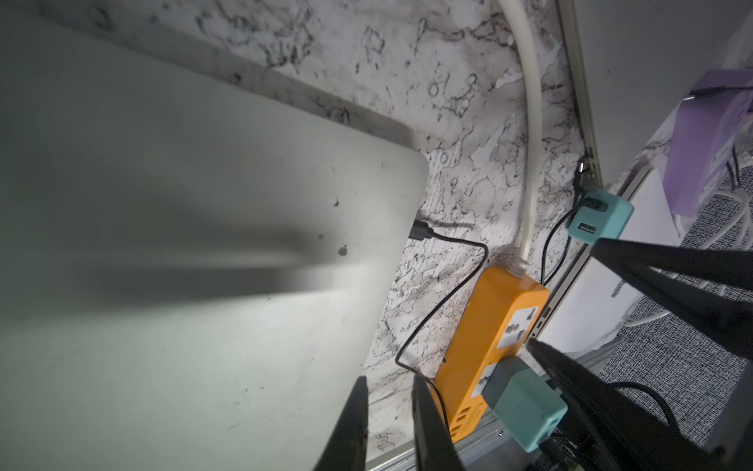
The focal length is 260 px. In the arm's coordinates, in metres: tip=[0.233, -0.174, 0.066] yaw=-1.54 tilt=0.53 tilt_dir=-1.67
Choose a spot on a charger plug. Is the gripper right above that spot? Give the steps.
Charger plug: pixel (422, 233)
Going straight down, the gripper lands at: (341, 313)
Gap right in the picture ≈ 0.048 m
Gap up in the picture ≈ 0.026 m
Picture right, in the arm's axes = (cos(yaw), sin(yaw)) = (cos(-1.54), sin(-1.54)) = (0.031, -1.000)
Picture up, in the arm's axes = (-sin(yaw), cos(yaw)) = (1.000, 0.031)
Move = gap right × picture right + gap up × picture up = 0.048 × (0.031, -1.000) + 0.026 × (1.000, 0.031) = (0.027, -0.047) m
Target = tip + move = (0.233, -0.174) + (0.027, -0.047) = (0.260, -0.221) m
Distance to move = √(0.027² + (-0.047)²) = 0.054 m
Lined up (within 0.02 m)? 0.054 ≥ 0.02, so no
